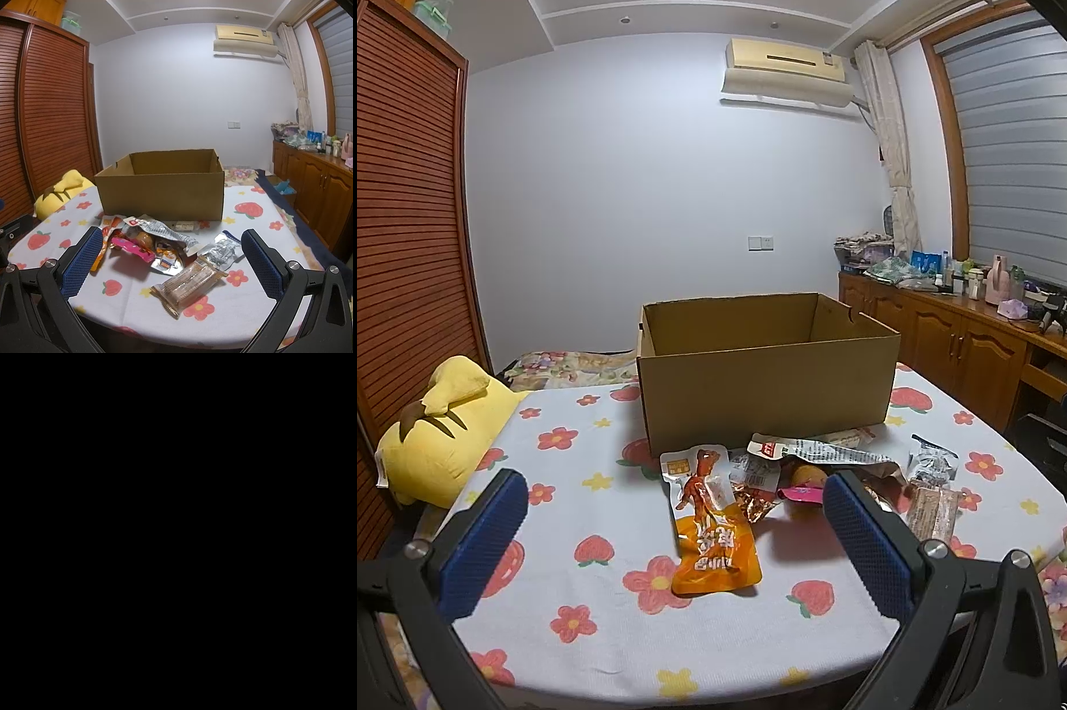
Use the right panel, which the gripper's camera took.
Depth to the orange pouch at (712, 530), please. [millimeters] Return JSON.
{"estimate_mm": 262}
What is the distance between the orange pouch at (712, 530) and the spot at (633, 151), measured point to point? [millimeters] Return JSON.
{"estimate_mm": 2204}
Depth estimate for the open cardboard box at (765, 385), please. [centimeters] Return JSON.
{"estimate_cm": 36.7}
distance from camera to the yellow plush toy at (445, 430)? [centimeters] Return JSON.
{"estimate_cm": 51.5}
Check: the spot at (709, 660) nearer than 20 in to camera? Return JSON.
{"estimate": true}
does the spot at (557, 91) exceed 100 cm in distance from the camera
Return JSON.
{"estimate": true}
